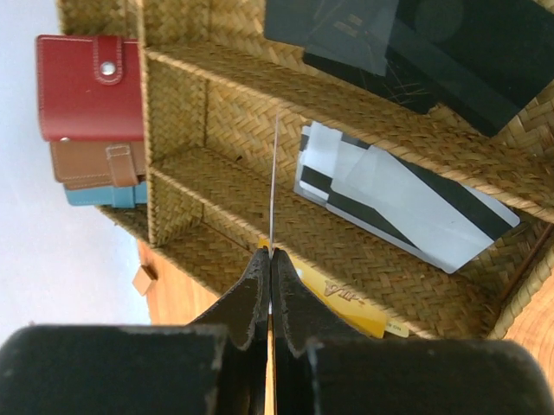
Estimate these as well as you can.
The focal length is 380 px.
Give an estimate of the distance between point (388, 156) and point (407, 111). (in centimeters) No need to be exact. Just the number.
3
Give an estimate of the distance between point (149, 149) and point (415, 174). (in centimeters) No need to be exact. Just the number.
18
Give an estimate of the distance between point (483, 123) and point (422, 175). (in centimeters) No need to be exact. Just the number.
4
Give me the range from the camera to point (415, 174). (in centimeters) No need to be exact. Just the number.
21
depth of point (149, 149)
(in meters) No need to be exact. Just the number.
0.27
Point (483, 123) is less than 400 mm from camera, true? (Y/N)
Y
